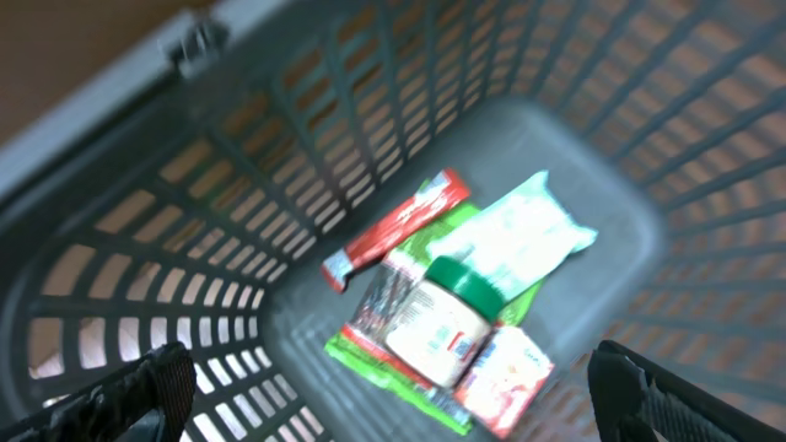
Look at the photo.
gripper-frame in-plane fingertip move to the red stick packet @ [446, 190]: 47 millimeters right, 63 millimeters down
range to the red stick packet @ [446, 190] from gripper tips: 281 millimeters
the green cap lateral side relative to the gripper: right
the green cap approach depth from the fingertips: 179 millimeters
